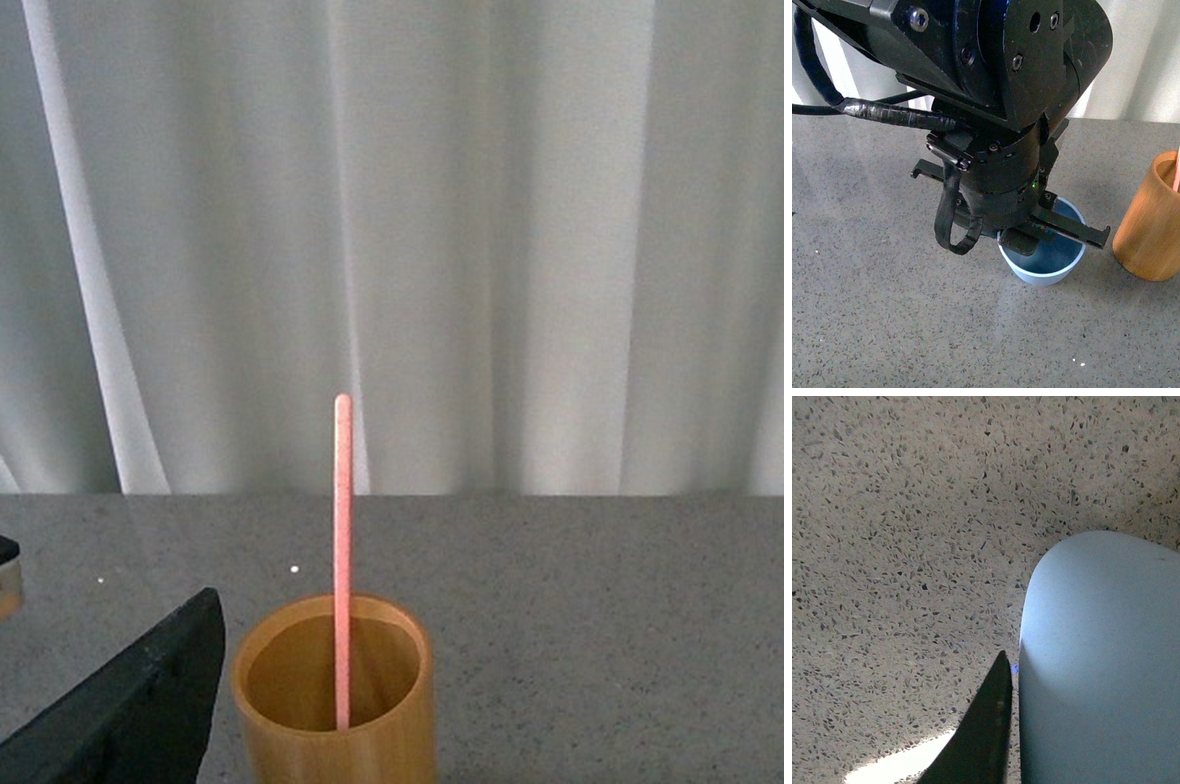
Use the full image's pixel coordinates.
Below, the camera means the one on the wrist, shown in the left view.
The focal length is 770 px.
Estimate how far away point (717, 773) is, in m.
0.40
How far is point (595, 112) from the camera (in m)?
0.49
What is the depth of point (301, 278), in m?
0.59
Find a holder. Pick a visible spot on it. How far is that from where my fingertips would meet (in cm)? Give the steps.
Where the fingertips would meet: at (522, 611), depth ≈ 10.0 cm
Holder: at (335, 746), depth ≈ 27.7 cm
Forward = object depth − fingertip depth = 27.7 − 10.0 = 17.7 cm
Right of the fingertips ≈ -5.3 cm
Down from the fingertips ≈ 8.9 cm
Total distance = √(forward² + right² + down²) = √(17.7² + (-5.3)² + 8.9²) = 20.5 cm
